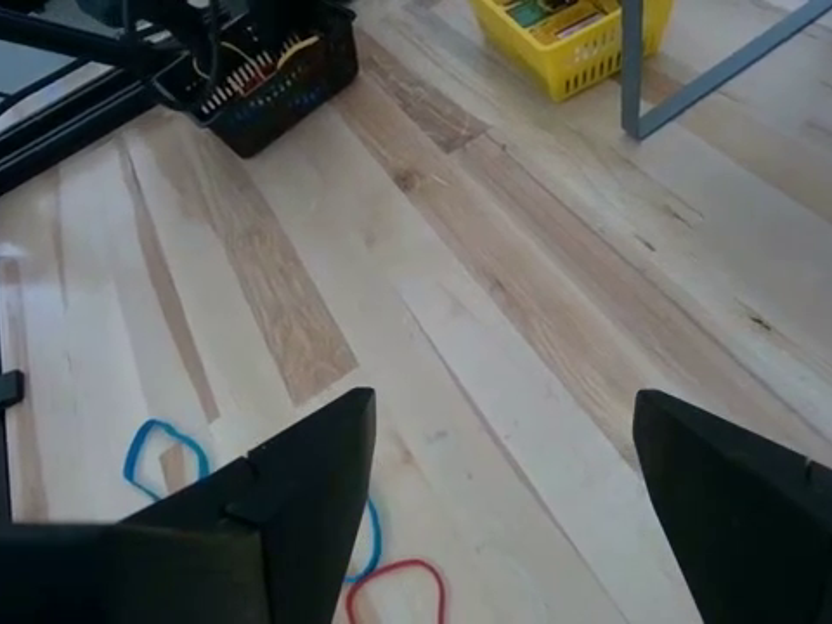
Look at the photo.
In gripper coordinates, the offset from the fingertips to the black basket near 253,111 is 0.169 metres to the left, 0.049 metres up and 0.375 metres forward.
In the wrist camera frame, the gripper points at the yellow basket near 578,61 by going up.
Measured against the claw, the yellow basket near 578,61 lies right.
